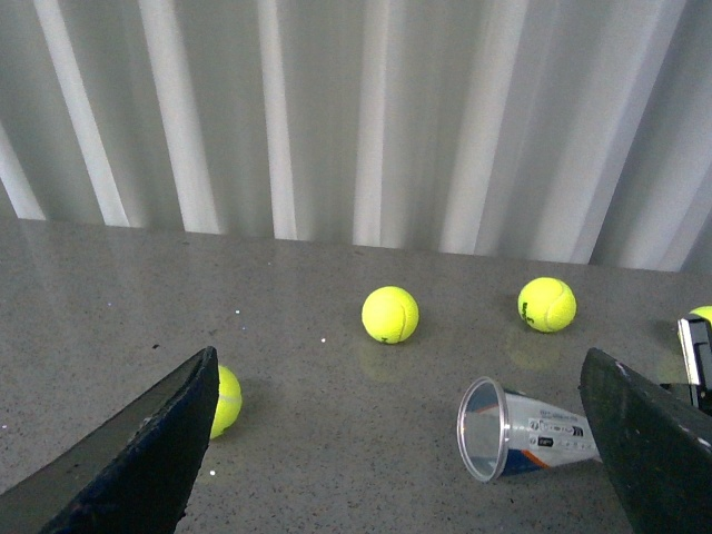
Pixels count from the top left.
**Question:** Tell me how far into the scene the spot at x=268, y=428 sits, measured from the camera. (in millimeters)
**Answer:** That's 430 mm.

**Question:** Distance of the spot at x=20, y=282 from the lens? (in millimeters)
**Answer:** Roughly 628 mm.

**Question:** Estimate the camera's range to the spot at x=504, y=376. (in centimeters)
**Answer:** Around 50.8 cm.

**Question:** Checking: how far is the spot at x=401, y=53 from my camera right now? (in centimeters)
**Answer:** It's roughly 60.2 cm from the lens.

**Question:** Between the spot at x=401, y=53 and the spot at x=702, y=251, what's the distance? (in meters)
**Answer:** It comes to 0.590 m.

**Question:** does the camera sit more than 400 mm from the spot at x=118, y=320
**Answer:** yes

